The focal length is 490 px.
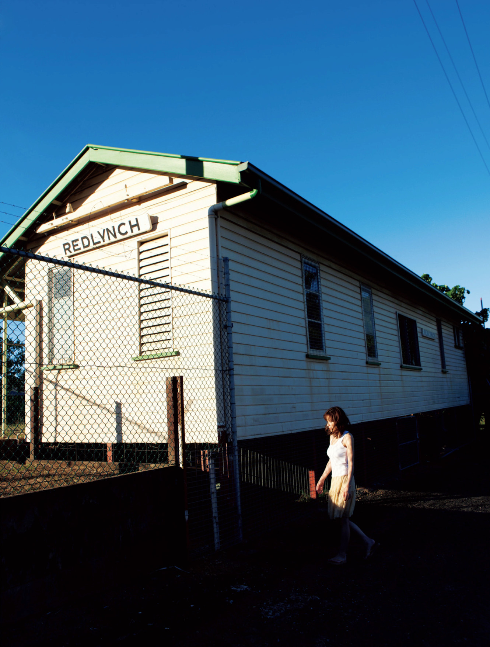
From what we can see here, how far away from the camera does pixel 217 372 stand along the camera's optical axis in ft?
21.2

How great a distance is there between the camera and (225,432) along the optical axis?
20.5ft

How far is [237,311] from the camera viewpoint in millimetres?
6828

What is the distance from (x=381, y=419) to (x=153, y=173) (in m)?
7.78

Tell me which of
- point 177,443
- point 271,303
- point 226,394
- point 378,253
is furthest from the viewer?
point 378,253

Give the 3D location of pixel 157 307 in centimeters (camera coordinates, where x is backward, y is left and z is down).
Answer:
(-719, 128, -24)

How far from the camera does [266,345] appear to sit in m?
7.45

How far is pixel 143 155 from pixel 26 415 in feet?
16.3

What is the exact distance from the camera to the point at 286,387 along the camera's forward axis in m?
7.87

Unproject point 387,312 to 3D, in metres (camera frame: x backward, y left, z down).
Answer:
(-13.18, -3.84, -0.29)

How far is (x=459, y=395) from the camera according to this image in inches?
782

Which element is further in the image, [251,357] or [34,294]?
[34,294]

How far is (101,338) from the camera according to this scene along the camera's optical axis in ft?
25.6

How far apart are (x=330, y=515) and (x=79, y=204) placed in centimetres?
650

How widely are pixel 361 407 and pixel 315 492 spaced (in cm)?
289

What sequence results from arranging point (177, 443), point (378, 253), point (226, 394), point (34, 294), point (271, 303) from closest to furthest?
point (177, 443) < point (226, 394) < point (271, 303) < point (34, 294) < point (378, 253)

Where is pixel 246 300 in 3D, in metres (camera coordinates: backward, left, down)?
(-7.10, -0.02, -0.33)

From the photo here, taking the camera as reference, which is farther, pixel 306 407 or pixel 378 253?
pixel 378 253

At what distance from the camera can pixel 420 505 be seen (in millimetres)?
8008

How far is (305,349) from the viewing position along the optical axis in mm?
8625

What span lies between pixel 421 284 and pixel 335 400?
6521 millimetres

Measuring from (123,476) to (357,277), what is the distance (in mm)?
8253

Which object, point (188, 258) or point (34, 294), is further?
point (34, 294)
